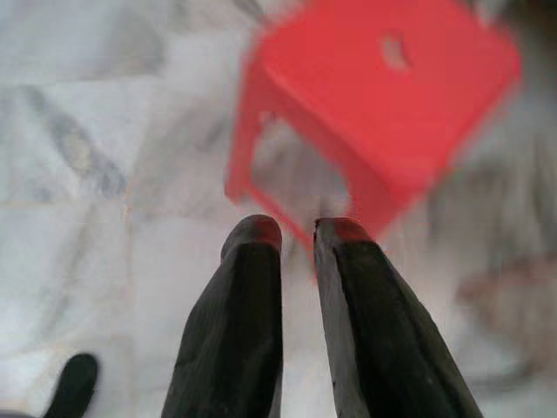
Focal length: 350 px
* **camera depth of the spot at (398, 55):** 42.4 centimeters
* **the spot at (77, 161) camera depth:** 80.4 centimeters
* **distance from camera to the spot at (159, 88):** 87.8 centimeters
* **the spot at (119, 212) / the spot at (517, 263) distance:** 93.3 centimeters
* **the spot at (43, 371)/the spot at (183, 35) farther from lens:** the spot at (183, 35)
